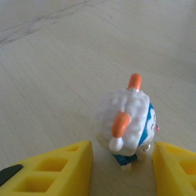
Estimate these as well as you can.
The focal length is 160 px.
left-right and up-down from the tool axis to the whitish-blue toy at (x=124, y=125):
right 0 cm and up 3 cm
